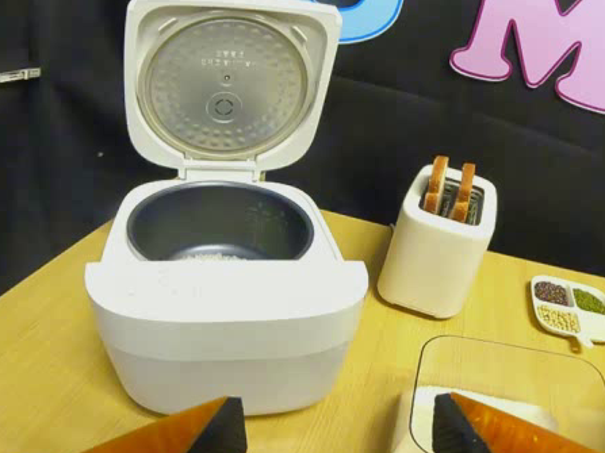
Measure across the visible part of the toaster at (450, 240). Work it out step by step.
Actual size ~ 12.1 cm
Endpoints: (396, 223), (485, 251)
Apparent size = sqrt((485 - 396)**2 + (251 - 223)**2) = 93 px
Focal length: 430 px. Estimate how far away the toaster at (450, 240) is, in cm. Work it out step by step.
Depth = focal length * actual size / apparent size = 430 * 12.1 / 93 = 55.9 cm
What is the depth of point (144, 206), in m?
0.458
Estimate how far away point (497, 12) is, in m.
0.646
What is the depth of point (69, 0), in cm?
69.2
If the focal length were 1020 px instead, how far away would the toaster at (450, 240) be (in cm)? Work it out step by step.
Depth = focal length * actual size / apparent size = 1020 * 12.1 / 93 = 132.7 cm
